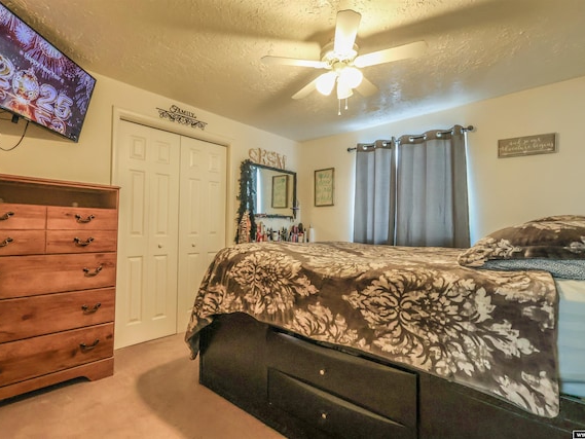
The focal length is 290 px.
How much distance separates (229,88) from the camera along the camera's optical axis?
2.56 meters

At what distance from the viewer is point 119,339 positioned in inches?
97.7

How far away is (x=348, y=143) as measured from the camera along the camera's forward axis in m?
3.74

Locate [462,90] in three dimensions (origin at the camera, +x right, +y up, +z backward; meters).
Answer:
(1.50, 1.14, -2.63)

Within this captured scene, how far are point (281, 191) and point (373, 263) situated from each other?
8.83ft

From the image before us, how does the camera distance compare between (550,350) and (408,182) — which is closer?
(550,350)

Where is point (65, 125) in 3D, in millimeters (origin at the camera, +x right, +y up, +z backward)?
(-1643, 676, -2017)

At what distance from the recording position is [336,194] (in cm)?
383

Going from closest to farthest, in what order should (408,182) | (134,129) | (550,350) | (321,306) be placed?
(550,350) → (321,306) → (134,129) → (408,182)

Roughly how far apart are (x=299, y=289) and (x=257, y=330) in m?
0.41

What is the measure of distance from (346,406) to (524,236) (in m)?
0.98

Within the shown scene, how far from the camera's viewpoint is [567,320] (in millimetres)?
863

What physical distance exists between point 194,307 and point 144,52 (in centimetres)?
183

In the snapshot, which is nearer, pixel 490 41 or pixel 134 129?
pixel 490 41

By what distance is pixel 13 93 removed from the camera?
5.43 feet

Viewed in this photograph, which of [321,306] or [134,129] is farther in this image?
[134,129]

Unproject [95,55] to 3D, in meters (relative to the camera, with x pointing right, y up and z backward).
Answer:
(-1.44, 1.19, -2.04)

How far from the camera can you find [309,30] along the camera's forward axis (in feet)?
5.96

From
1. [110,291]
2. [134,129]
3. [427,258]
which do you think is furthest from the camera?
[134,129]

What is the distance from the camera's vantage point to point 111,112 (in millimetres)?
2396

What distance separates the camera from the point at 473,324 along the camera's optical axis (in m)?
0.98

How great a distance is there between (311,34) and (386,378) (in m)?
1.97

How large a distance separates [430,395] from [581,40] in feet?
7.93
